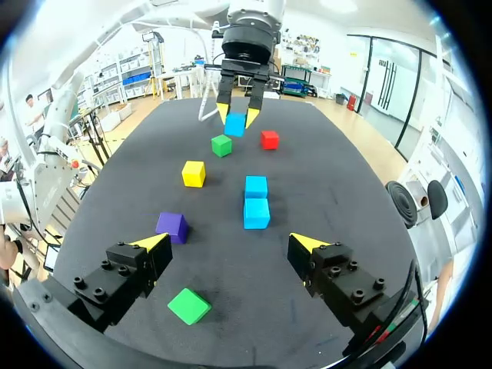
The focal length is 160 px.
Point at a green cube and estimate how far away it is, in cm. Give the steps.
Pixel: (221, 142)
Opposite edges: (221, 134), (221, 157)
Apparent span = 157 - 134 = 23 px
Actual span ≈ 4.7 cm
Depth = focal length * actual span / apparent span = 160 * 4.7 / 23 = 32.7 cm
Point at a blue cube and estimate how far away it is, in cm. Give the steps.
Pixel: (255, 187)
Opposite edges: (245, 187), (267, 187)
Apparent span = 267 - 245 = 22 px
Actual span ≈ 3.1 cm
Depth = focal length * actual span / apparent span = 160 * 3.1 / 22 = 22.5 cm
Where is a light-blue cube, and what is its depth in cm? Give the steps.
Pixel: (257, 211)
Opposite edges: (257, 198), (257, 228)
Apparent span = 228 - 198 = 30 px
Actual span ≈ 4.0 cm
Depth = focal length * actual span / apparent span = 160 * 4.0 / 30 = 21.3 cm
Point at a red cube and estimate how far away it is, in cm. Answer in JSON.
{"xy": [270, 138], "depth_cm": 33.0}
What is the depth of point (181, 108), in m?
0.538
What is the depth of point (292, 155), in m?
0.333
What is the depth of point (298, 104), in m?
0.600
